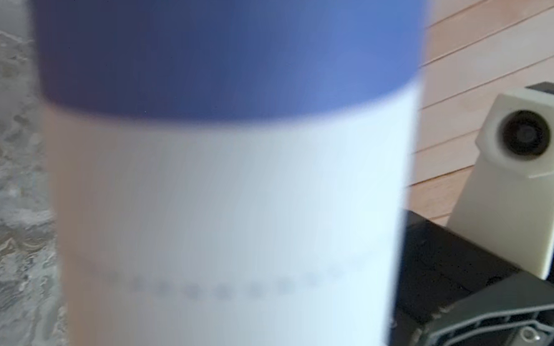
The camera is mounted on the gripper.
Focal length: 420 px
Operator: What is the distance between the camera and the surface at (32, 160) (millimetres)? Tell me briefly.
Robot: 318 mm from the camera.
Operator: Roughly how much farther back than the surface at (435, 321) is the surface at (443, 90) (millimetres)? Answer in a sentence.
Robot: The surface at (443, 90) sits 580 mm further back.
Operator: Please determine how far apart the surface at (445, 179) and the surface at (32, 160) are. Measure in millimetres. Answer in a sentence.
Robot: The distance is about 660 mm.
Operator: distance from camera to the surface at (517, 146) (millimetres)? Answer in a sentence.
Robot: The depth is 204 mm.
